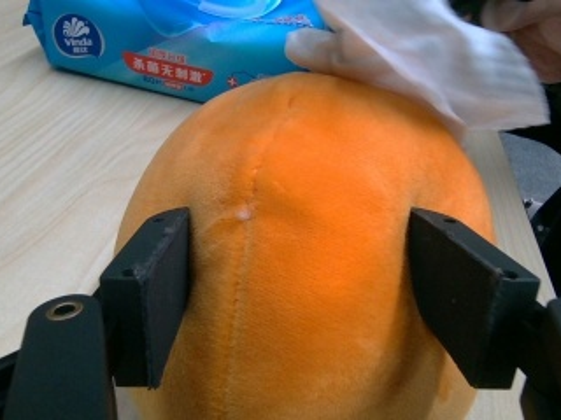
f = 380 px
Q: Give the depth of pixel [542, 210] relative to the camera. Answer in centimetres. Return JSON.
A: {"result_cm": 130.2}
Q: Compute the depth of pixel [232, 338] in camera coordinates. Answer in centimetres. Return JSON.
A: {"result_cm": 7.5}
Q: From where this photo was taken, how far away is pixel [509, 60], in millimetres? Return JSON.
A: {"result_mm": 99}
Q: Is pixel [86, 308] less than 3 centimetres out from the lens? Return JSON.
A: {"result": false}
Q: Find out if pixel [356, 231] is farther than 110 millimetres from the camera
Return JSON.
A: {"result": false}
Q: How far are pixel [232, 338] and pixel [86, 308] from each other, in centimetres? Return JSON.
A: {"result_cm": 2.8}
